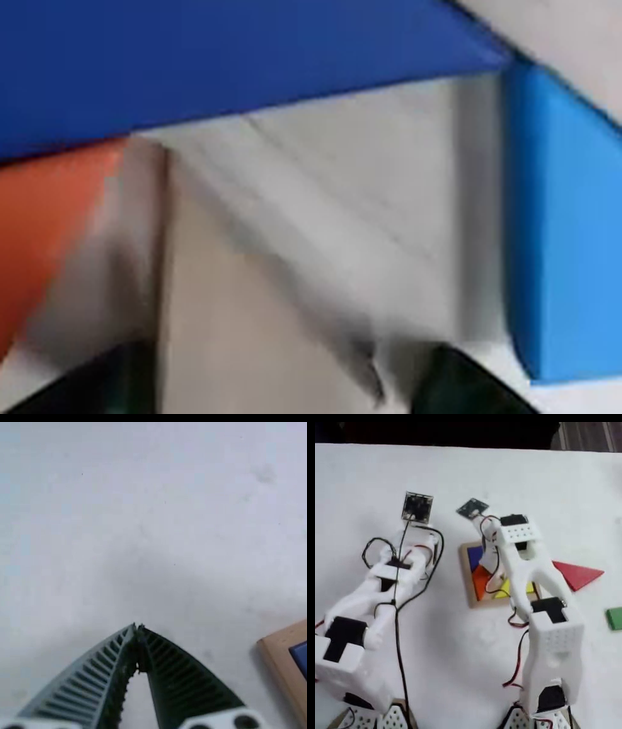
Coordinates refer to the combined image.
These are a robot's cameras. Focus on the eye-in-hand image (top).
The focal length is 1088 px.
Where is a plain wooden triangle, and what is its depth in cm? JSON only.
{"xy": [243, 347], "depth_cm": 12.1}
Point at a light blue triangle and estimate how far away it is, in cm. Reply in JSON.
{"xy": [615, 248], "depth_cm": 11.3}
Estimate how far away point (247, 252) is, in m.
0.118
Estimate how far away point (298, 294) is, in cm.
12.1
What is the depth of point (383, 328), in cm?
12.4
